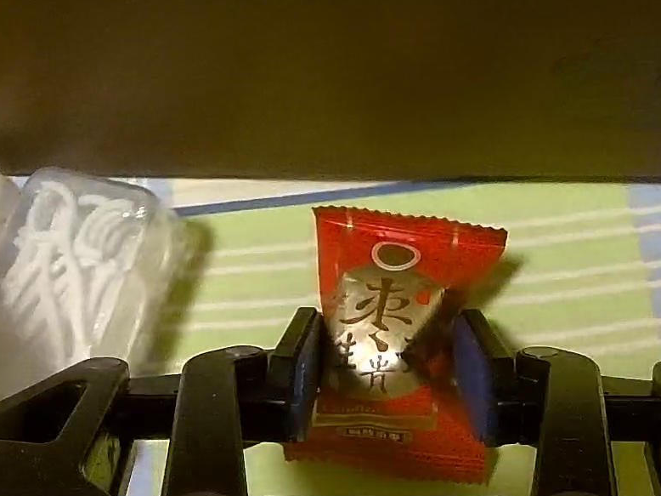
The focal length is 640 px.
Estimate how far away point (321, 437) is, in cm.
12.6
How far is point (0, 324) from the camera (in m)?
0.165
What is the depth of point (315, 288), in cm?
18.6
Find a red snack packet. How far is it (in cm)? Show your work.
Pixel: (396, 276)
Opposite edges: (384, 473), (414, 216)
Span in pixels = √((414 - 384)² + (473 - 216)²) = 259 px
True span ≈ 5.9 cm
Distance = focal length × true span / span in pixels = 640 × 5.9 / 259 = 14.6 cm
